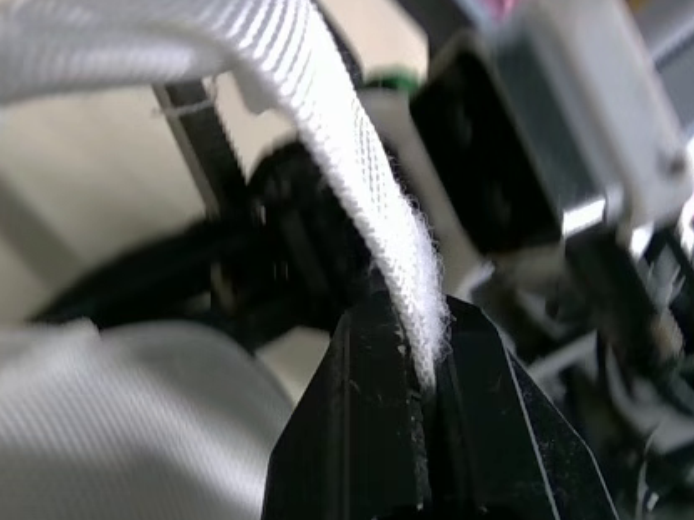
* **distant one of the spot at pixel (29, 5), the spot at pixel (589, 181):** the spot at pixel (589, 181)
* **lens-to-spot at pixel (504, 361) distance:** 71 mm
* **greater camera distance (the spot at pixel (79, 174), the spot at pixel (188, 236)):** the spot at pixel (79, 174)
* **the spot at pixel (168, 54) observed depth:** 63 mm
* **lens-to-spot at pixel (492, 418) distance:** 64 mm
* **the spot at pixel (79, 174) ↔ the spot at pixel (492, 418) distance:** 173 mm
